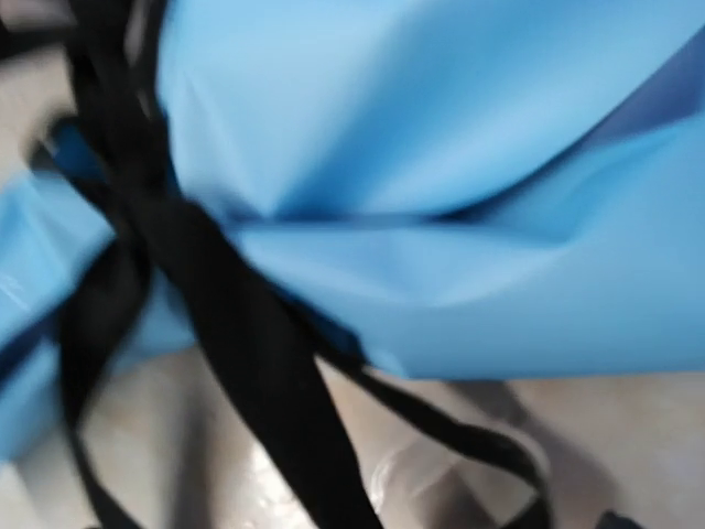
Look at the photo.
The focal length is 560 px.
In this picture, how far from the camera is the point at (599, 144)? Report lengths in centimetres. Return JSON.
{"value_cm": 12.2}

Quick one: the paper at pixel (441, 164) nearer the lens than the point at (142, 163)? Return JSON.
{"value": true}

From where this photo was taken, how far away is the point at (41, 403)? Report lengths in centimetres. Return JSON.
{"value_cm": 16.2}

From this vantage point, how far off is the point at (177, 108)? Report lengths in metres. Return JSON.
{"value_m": 0.141}

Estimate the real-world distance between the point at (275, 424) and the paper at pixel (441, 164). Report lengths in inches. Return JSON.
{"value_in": 2.7}

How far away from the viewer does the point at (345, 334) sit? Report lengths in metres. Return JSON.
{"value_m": 0.131}

